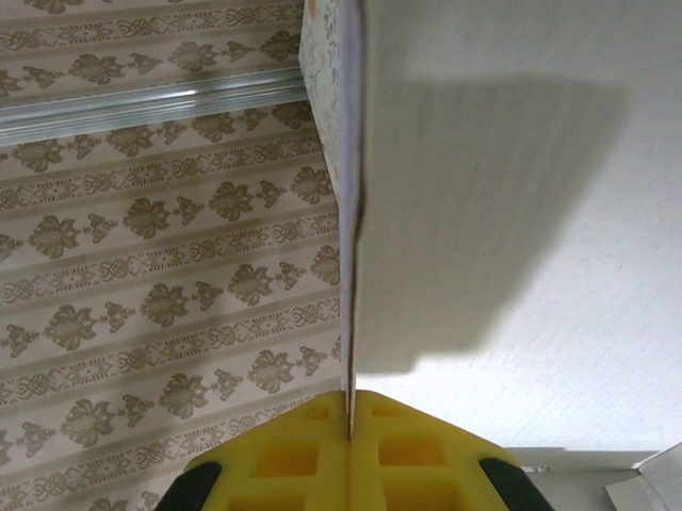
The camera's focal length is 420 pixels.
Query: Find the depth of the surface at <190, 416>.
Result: 62.2 cm.
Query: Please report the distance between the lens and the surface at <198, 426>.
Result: 62.3 cm.
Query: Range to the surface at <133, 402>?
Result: 61.2 cm.
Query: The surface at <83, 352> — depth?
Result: 61.2 cm.
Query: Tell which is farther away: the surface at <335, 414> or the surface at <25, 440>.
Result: The surface at <25, 440>.
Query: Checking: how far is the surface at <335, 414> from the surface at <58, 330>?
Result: 68.3 cm.
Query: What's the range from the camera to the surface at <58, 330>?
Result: 61.1 cm.
